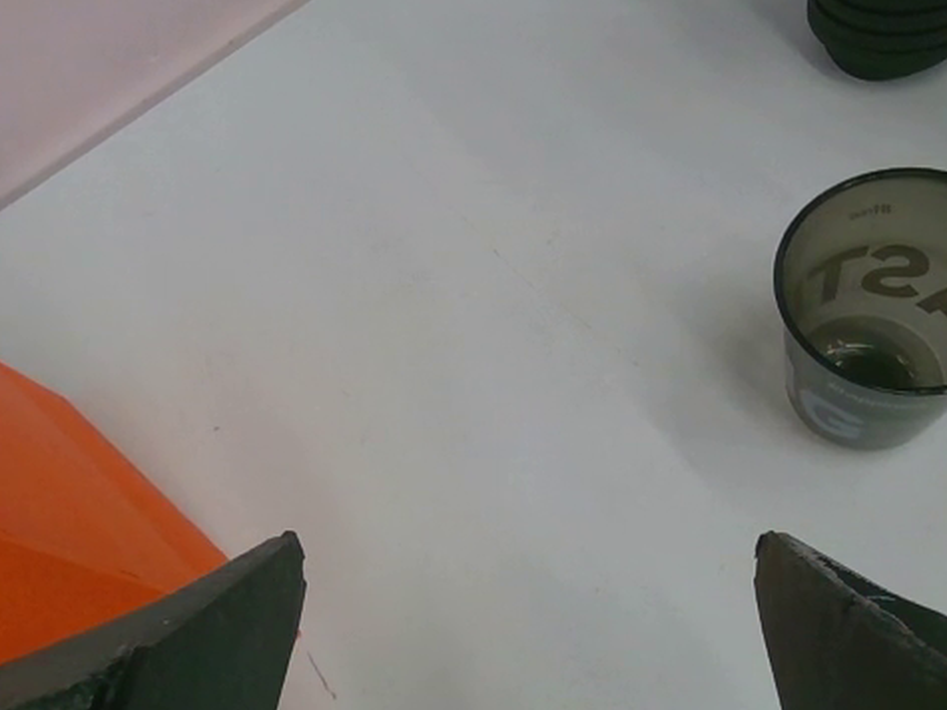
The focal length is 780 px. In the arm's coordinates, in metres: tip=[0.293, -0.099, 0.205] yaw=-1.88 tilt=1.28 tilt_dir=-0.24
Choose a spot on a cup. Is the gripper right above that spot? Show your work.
Cup: at (916, 278)
Going straight down, the gripper lands at: (631, 678)
Gap right in the picture: about 0.126 m
Gap up in the picture: about 0.145 m
Picture right, in the arm's axes = (cos(yaw), sin(yaw)) = (cos(-1.88), sin(-1.88)) = (-0.304, -0.953)
Picture up, in the arm's axes = (-sin(yaw), cos(yaw)) = (0.953, -0.304)
Move = gap right * picture right + gap up * picture up = 0.126 * (-0.304, -0.953) + 0.145 * (0.953, -0.304) = (0.100, -0.164) m
Target = tip + move = (0.293, -0.099) + (0.100, -0.164) = (0.393, -0.263) m
Length of the move = sqrt(0.100^2 + (-0.164)^2) = 0.192 m
Lined up (within 0.02 m)? 0.192 >= 0.02, so no
